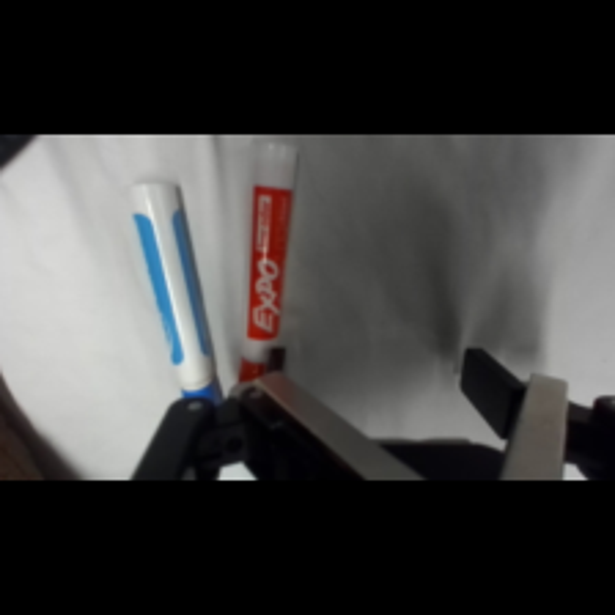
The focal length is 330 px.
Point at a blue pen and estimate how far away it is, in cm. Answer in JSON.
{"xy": [157, 215], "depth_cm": 14.6}
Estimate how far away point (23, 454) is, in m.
0.179
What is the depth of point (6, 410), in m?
0.182
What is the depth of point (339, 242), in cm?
14.8
